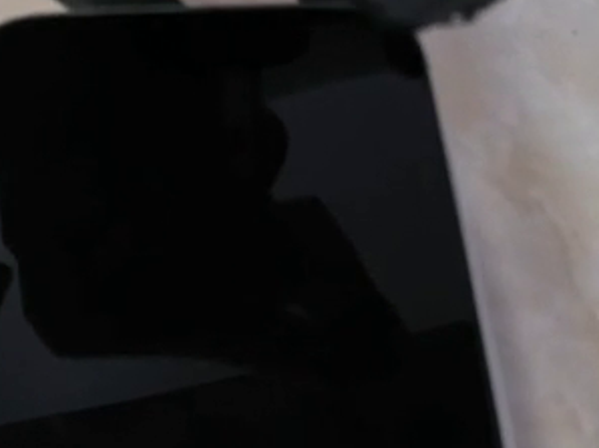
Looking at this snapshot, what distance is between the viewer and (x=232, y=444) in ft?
0.369

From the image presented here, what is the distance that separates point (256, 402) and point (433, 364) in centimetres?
2.1

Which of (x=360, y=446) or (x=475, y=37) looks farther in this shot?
(x=475, y=37)

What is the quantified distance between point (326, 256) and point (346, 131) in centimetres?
2.2

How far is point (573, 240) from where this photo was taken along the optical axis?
0.257m

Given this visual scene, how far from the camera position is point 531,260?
24.8 cm

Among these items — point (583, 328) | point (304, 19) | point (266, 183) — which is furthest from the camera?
point (583, 328)

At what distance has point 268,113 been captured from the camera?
0.143 m

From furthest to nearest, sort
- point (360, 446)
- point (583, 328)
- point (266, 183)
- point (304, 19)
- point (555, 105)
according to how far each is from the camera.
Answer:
1. point (555, 105)
2. point (583, 328)
3. point (304, 19)
4. point (266, 183)
5. point (360, 446)

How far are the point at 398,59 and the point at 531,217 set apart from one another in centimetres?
11.6

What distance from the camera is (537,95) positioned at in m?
0.291

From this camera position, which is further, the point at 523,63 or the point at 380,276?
the point at 523,63

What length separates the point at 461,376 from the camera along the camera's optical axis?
0.392 feet

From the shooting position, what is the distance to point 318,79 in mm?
148

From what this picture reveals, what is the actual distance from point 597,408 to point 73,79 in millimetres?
141

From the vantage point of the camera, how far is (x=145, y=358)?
118 mm

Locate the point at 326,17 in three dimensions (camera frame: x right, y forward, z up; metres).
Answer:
(0.004, 0.156, 0.032)

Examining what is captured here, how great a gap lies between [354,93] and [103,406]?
60 mm

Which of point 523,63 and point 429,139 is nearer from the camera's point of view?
point 429,139

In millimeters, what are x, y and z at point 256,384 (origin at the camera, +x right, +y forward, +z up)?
(-5, 117, -19)

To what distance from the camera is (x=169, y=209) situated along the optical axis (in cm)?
13.2

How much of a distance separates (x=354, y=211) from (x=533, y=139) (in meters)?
0.156

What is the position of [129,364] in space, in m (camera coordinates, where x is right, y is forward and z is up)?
(-0.020, 0.118, -0.016)
